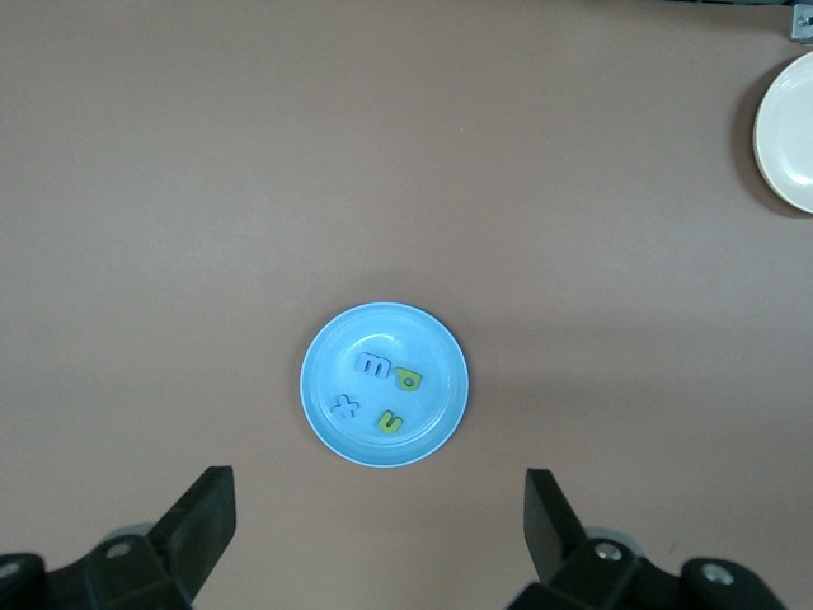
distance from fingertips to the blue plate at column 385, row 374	17.4 in
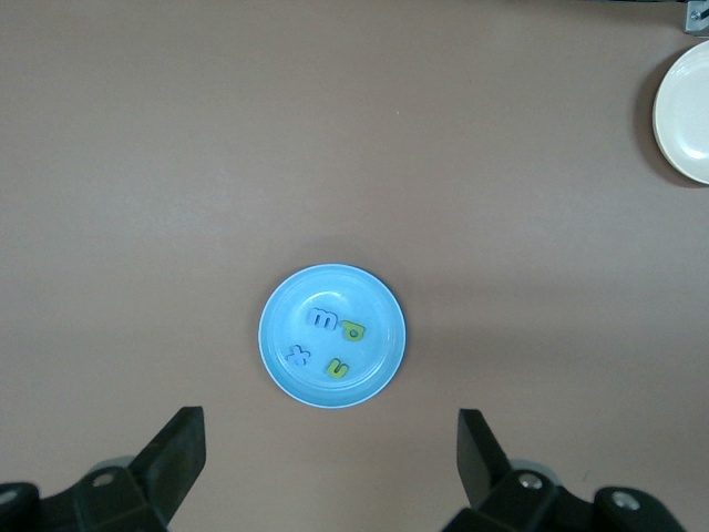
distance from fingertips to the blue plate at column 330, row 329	17.3 in
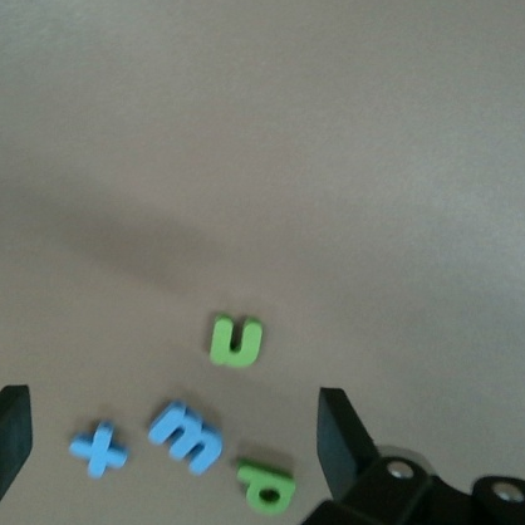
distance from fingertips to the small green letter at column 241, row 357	3.2 in
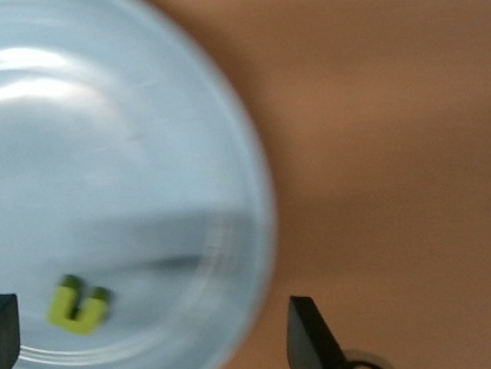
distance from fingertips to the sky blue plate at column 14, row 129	3.8 in
